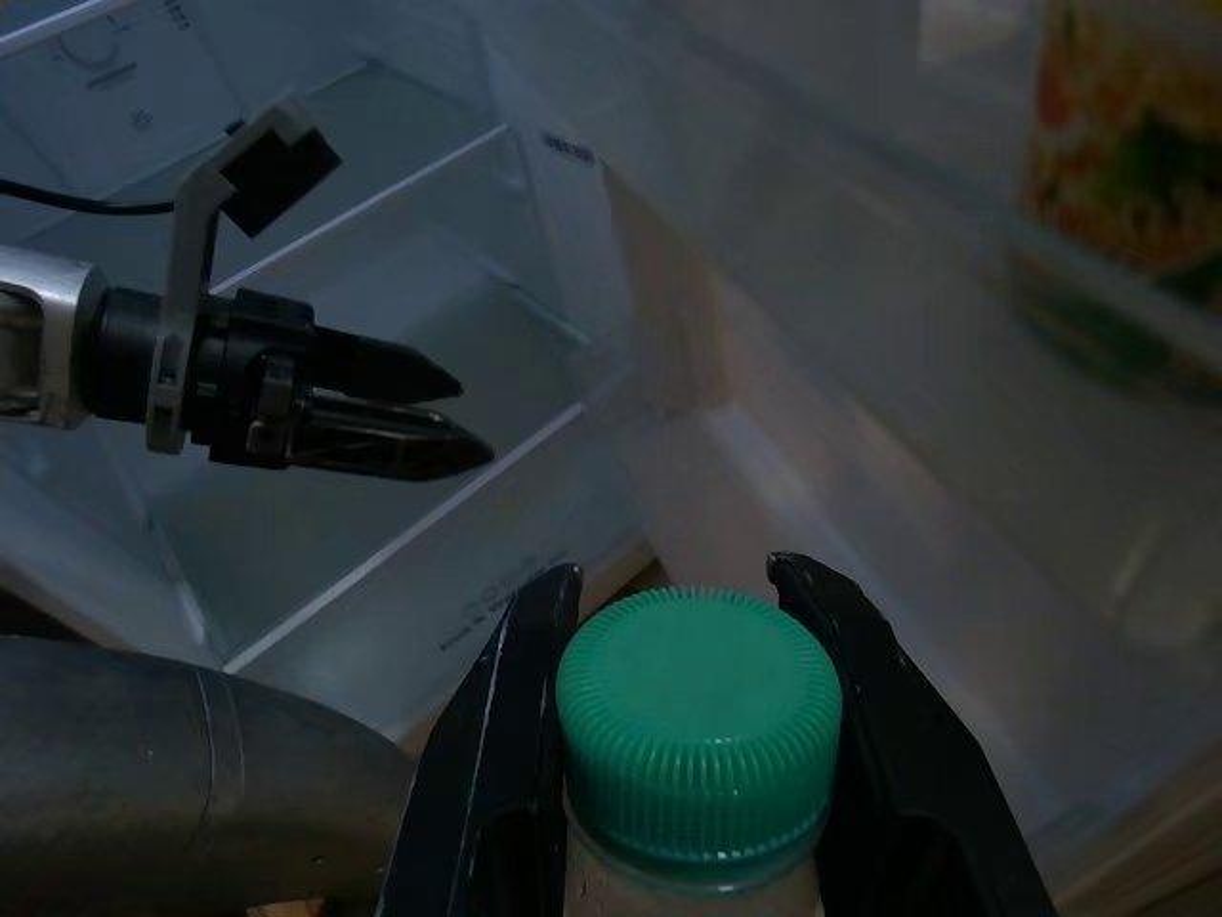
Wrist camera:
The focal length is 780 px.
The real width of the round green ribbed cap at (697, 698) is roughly 2.5 cm.
